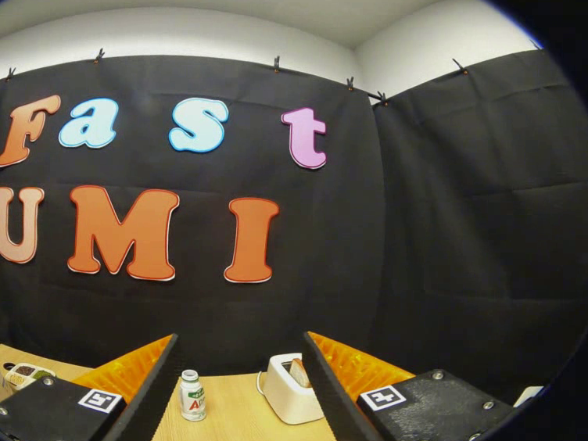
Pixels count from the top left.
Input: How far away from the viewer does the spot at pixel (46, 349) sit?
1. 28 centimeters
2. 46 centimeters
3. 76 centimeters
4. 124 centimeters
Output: 2.
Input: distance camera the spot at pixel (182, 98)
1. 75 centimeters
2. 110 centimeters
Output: 1.
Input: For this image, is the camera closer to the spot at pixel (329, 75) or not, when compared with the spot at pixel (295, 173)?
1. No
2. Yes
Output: 1.
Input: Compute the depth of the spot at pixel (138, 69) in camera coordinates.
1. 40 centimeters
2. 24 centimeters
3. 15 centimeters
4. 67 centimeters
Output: 4.
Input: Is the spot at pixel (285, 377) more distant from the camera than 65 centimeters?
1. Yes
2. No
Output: 2.
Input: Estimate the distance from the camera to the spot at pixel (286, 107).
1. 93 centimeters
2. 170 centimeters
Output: 1.
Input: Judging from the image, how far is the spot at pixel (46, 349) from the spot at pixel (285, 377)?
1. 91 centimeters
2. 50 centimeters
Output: 1.
